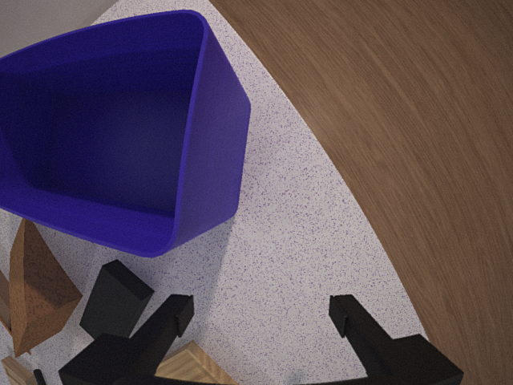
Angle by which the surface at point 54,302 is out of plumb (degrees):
0°
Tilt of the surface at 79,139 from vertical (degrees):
90°
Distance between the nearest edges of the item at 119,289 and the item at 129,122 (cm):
6.3 cm
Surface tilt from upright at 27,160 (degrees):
0°
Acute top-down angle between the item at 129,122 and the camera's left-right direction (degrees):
7°
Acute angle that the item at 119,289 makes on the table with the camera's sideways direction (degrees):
56°
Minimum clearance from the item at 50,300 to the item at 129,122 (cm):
7.3 cm
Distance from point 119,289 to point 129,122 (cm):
17.6 cm
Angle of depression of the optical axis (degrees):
82°
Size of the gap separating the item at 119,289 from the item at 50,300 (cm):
2.5 cm
